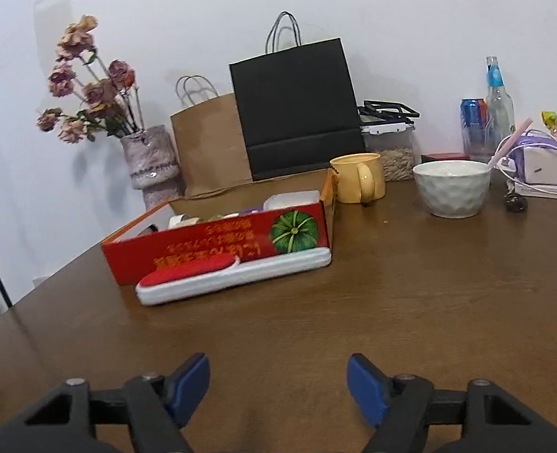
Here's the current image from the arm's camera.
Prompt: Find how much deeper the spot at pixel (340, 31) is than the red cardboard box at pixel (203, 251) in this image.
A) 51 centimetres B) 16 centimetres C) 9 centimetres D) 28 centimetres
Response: D

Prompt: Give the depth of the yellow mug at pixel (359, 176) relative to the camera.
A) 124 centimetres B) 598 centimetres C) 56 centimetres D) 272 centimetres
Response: C

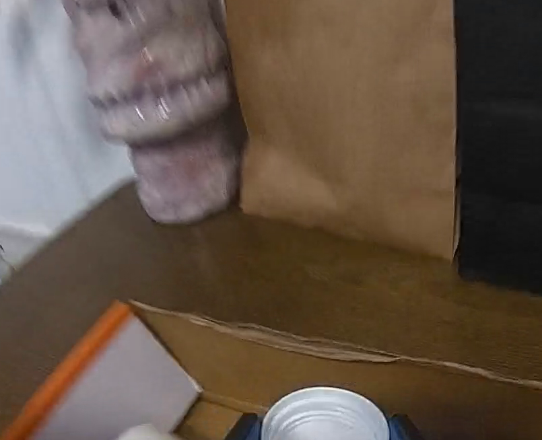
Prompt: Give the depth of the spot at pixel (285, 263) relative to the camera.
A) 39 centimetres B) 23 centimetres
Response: A

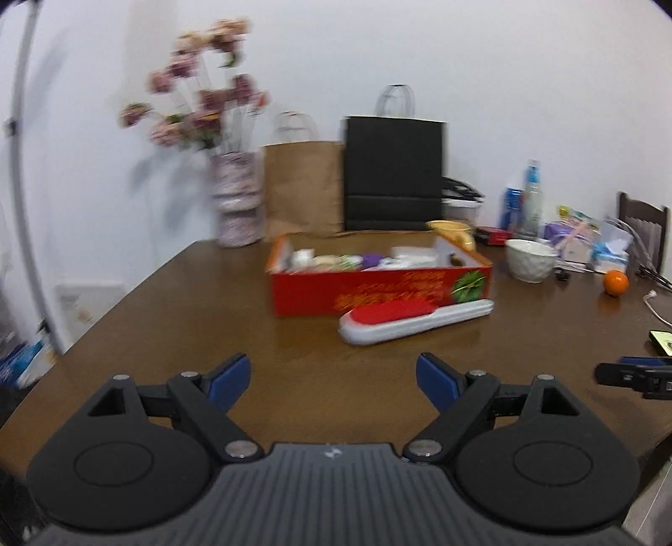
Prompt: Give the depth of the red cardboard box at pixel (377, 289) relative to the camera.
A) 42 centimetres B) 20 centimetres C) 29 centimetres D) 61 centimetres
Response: A

